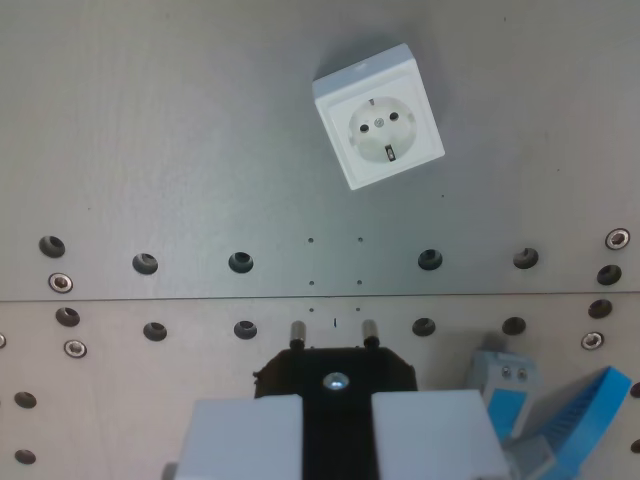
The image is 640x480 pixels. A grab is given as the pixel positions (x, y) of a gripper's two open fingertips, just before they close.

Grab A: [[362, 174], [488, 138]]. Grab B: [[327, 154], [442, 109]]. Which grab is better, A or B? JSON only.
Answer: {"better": "B", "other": "finger_hits_object"}

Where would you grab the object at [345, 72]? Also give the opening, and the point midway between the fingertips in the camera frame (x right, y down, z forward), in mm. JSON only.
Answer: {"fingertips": [[316, 139], [441, 88]], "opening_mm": 83, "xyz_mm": [34, -81, 376]}

